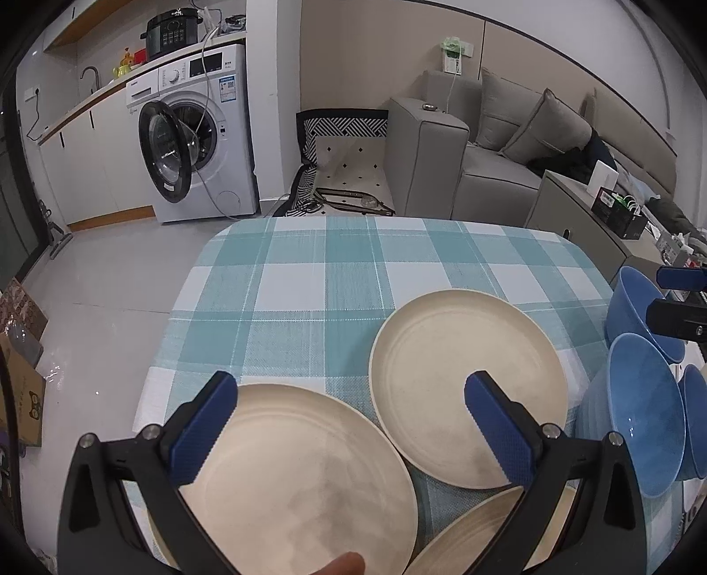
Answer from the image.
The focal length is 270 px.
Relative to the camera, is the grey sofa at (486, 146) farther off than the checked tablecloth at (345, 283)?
Yes
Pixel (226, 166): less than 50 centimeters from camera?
No
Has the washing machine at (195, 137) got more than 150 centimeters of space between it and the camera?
No
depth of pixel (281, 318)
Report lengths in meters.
0.273 meters
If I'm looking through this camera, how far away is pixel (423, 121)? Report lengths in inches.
29.0 inches
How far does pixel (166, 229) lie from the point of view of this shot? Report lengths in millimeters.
1195 millimeters
